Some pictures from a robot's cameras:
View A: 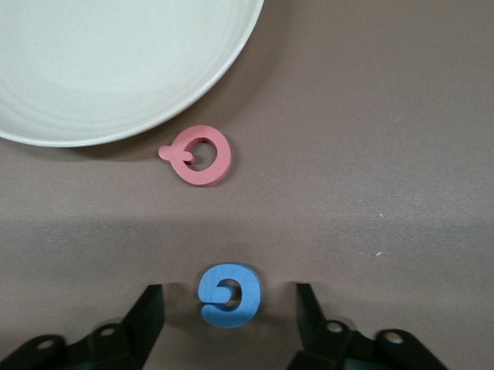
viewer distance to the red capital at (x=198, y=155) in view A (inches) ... 6.6
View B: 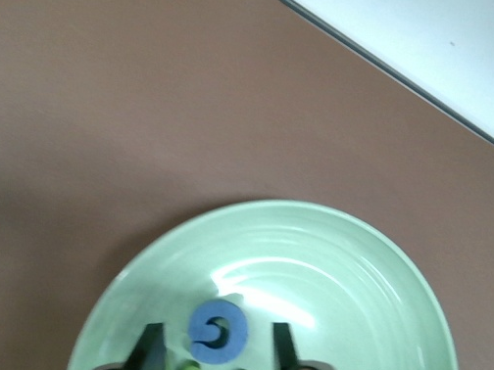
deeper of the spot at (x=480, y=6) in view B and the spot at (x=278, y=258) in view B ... spot at (x=480, y=6) in view B
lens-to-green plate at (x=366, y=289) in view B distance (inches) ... 7.9
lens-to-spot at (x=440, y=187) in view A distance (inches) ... 6.2
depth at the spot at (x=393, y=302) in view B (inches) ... 7.9
